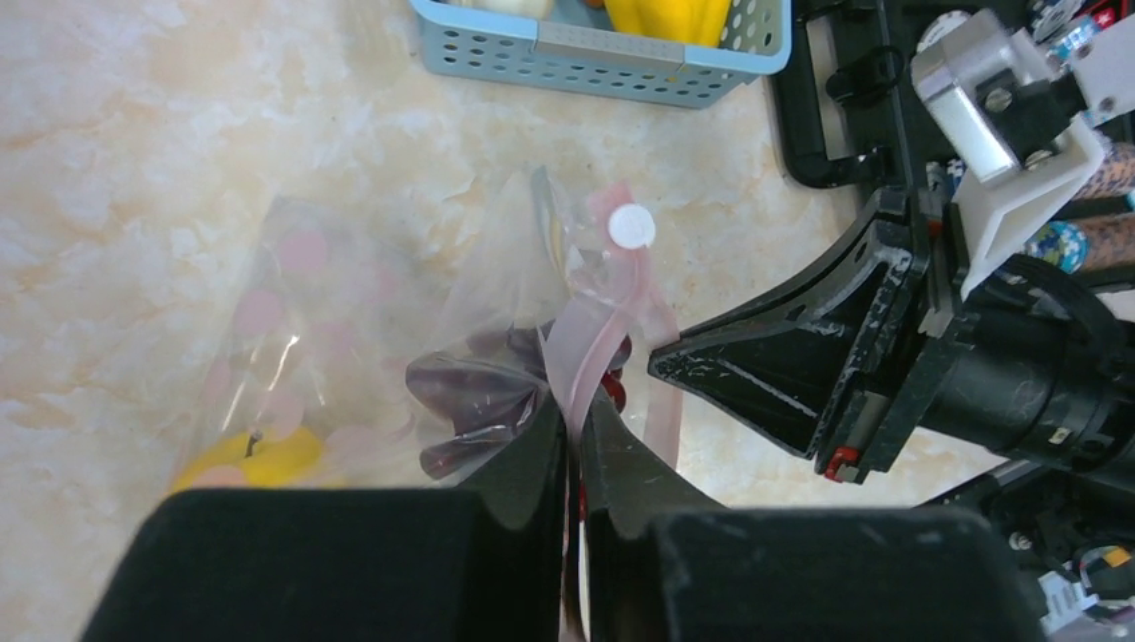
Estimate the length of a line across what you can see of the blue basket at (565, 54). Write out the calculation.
True span ≈ 20.7 cm
Edges: (420, 54), (787, 54)
Span in pixels = 787 − 420 = 367 px
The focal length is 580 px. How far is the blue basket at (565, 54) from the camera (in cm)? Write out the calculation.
Distance = focal length × true span ÷ span in pixels = 580 × 20.7 ÷ 367 = 32.7 cm
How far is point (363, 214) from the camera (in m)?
0.343
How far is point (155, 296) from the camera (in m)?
0.314
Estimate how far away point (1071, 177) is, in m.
0.151
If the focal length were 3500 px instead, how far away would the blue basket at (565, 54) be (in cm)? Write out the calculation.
Distance = focal length × true span ÷ span in pixels = 3500 × 20.7 ÷ 367 = 197.4 cm
